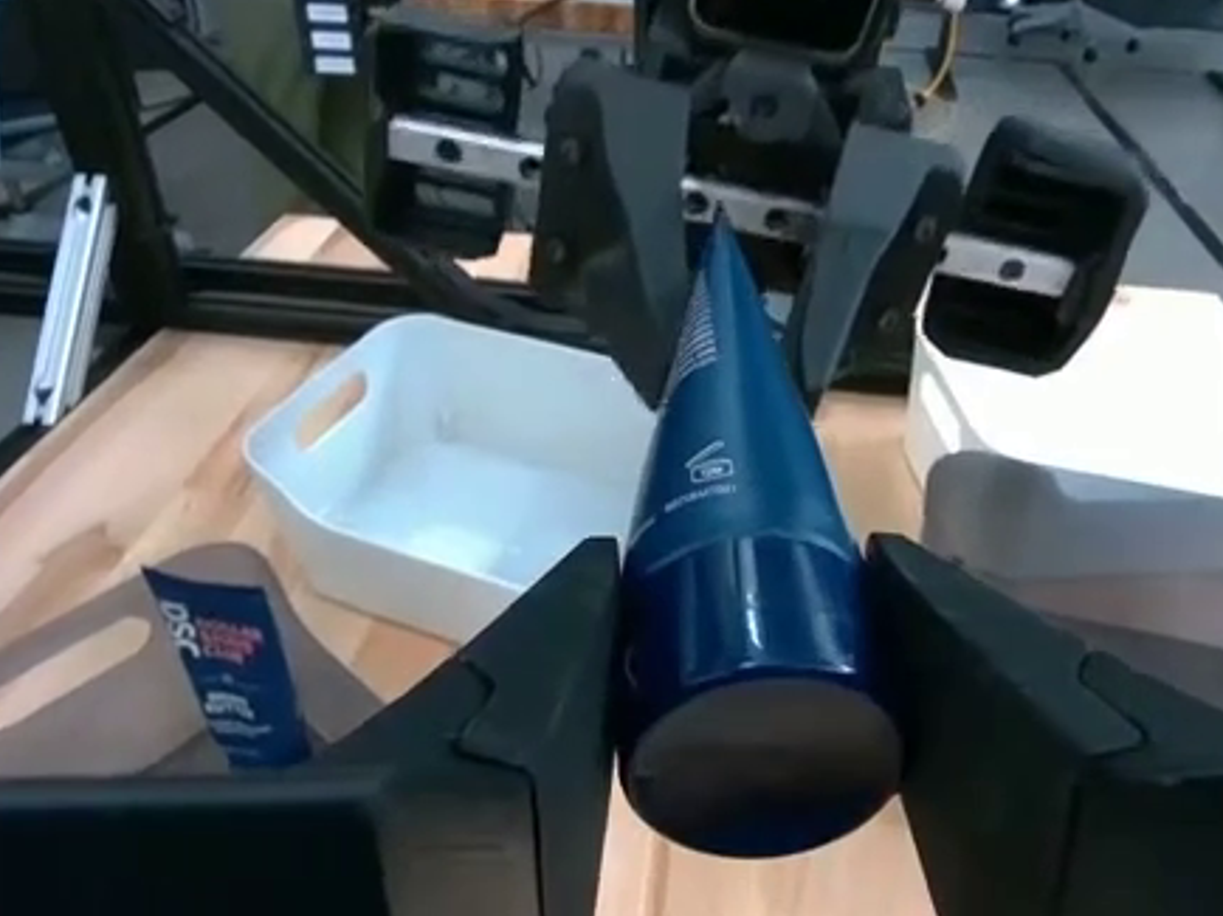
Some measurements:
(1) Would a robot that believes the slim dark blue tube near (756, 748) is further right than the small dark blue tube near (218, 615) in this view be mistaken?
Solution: No.
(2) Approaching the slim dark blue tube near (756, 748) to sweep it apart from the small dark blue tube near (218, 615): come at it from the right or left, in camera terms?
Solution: Left.
